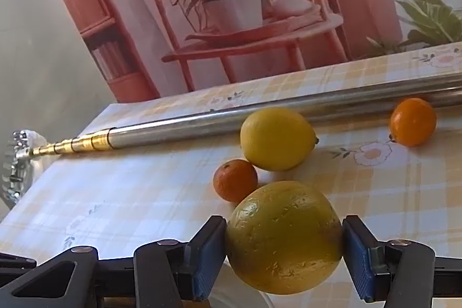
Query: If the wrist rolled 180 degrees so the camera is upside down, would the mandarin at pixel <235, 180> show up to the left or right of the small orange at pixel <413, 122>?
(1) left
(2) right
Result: (2) right
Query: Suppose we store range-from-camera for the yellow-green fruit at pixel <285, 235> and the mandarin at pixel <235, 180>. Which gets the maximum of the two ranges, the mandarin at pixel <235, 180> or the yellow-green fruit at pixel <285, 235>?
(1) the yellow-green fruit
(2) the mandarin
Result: (2) the mandarin
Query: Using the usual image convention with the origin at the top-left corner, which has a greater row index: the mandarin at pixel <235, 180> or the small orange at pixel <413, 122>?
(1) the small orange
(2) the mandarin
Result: (2) the mandarin
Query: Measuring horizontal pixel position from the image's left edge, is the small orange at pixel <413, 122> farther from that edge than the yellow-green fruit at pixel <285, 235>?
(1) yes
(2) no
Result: (1) yes
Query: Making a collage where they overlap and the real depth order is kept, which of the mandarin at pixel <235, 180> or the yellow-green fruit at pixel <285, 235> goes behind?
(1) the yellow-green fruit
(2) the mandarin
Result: (2) the mandarin
